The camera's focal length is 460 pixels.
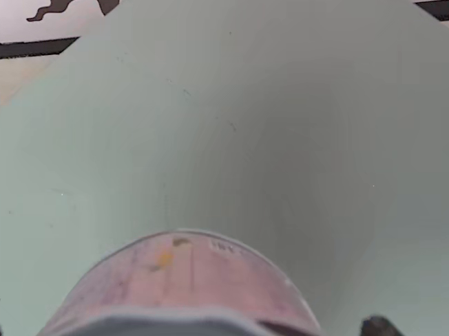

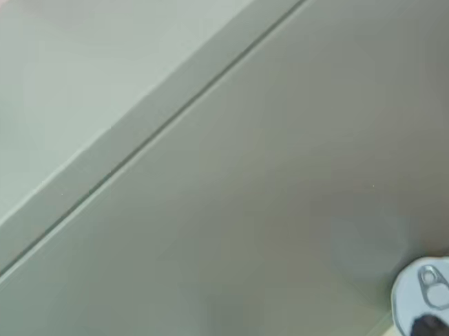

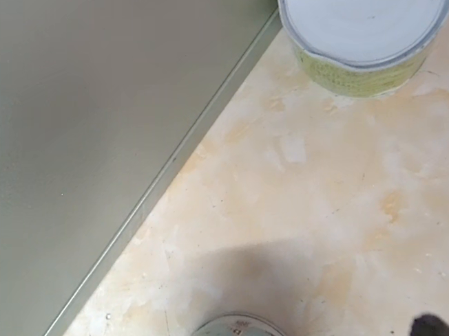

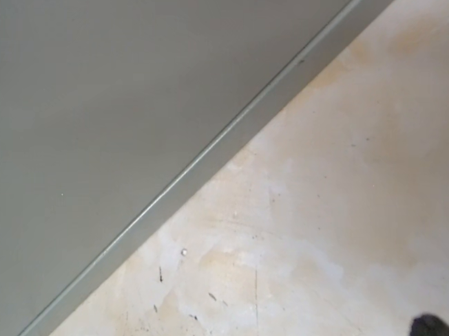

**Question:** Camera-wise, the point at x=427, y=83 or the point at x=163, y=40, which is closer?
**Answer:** The point at x=163, y=40.

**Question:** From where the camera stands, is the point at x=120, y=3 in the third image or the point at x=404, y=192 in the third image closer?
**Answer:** The point at x=120, y=3 in the third image.

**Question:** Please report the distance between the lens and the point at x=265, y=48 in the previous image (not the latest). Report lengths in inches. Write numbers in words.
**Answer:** Eleven inches.

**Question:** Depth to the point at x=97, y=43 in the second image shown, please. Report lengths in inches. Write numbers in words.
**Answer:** Nine inches.

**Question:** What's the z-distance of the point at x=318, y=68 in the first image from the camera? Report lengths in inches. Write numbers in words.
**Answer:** Seven inches.

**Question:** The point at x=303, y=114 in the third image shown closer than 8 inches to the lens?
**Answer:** No.

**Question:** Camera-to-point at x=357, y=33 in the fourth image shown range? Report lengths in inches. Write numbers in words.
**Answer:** Seven inches.

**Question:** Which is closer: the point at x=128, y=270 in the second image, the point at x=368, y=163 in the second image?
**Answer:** The point at x=128, y=270 in the second image.

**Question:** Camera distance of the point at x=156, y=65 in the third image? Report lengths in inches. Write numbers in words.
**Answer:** Seven inches.

